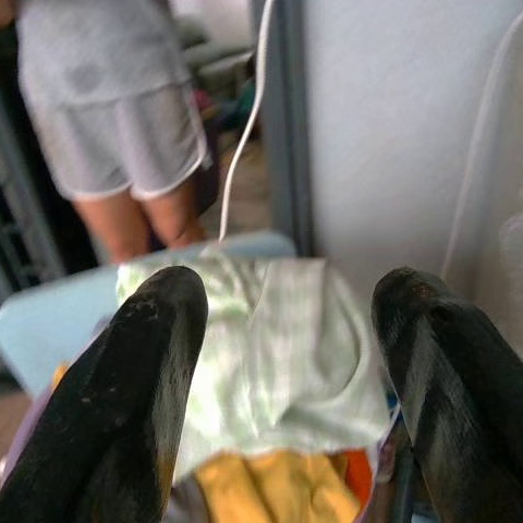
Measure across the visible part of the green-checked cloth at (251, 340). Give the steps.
True span ≈ 14.8 cm
Edges: (236, 259), (271, 449)
Apparent span = √((271 − 236)² + (449 − 259)²) = 193 px
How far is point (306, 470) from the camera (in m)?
0.32
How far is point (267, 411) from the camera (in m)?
0.28
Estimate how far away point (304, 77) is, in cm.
73.9
